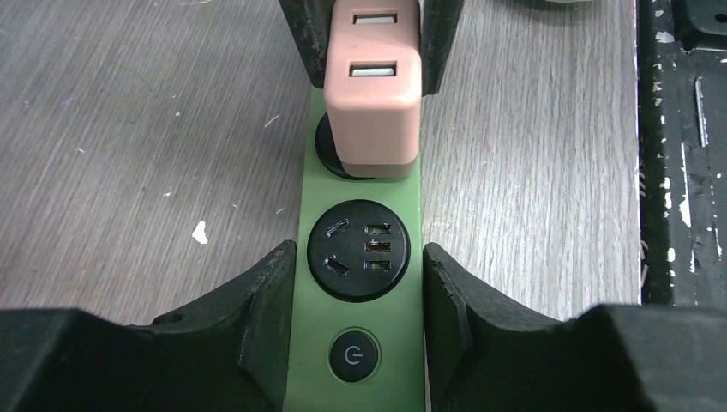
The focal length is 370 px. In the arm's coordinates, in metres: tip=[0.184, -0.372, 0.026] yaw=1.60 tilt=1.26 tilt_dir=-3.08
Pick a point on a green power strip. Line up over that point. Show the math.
Green power strip: pixel (387, 317)
Spot straight below the gripper: (357, 252)
Offset right in the picture ≈ 0.012 m
Offset up in the picture ≈ -0.026 m
Picture right, in the arm's axes = (cos(yaw), sin(yaw)) = (cos(1.60), sin(1.60)) = (-0.029, 1.000)
Picture up, in the arm's axes = (-sin(yaw), cos(yaw)) = (-1.000, -0.029)
Move = offset right × picture right + offset up × picture up = 0.012 × (-0.029, 1.000) + (-0.026) × (-1.000, -0.029) = (0.026, 0.013) m
Goal = tip + move = (0.184, -0.372) + (0.026, 0.013) = (0.210, -0.359) m
Distance to move = √(0.026² + 0.013²) = 0.029 m
Lined up before the move (within 0.02 m)? 0.029 ≥ 0.02, so no
